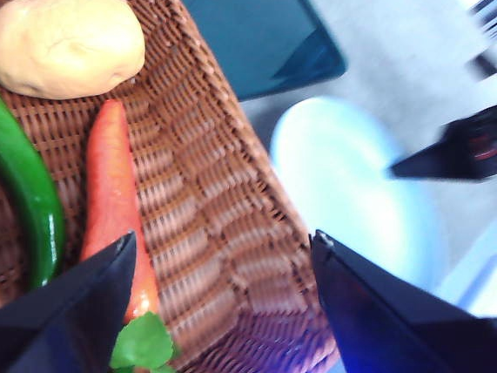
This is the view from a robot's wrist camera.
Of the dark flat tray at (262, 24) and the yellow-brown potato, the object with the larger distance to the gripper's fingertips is the dark flat tray.
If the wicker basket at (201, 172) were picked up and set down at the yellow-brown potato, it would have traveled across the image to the left.
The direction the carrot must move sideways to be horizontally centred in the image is right.
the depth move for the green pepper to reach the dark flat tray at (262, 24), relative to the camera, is farther
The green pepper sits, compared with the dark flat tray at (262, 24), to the left in the photo.
